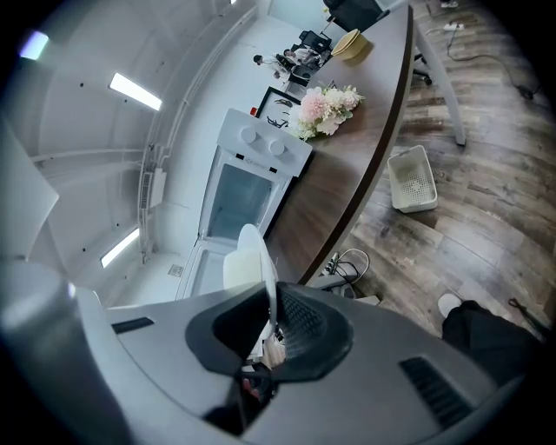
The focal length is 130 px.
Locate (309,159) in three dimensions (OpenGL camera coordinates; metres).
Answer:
(0.098, 0.181, -0.369)

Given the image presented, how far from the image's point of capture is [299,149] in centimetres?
32.8

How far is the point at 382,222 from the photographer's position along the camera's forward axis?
0.770 meters

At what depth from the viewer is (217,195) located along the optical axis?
1.351ft

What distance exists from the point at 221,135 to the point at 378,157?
0.339m

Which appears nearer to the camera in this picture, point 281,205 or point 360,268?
point 281,205

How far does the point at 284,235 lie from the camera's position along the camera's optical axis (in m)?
0.385

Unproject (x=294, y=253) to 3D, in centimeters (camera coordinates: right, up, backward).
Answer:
(4.1, -8.2, -31.2)

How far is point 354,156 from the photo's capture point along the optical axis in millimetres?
211

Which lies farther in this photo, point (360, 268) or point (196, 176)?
point (196, 176)

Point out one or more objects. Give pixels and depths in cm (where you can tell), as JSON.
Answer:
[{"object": "dish", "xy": [250, 258]}, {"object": "white basket", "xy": [410, 180]}, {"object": "microwave", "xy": [248, 187], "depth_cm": 64.8}]

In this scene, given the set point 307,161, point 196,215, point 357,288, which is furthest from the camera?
point 196,215

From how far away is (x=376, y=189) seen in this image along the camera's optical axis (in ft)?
2.853

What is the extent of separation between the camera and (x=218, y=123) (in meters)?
2.714

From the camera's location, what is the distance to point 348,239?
3.316 ft

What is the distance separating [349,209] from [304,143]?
0.225 m

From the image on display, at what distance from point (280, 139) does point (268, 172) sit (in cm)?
10.5

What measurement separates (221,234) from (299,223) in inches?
13.69
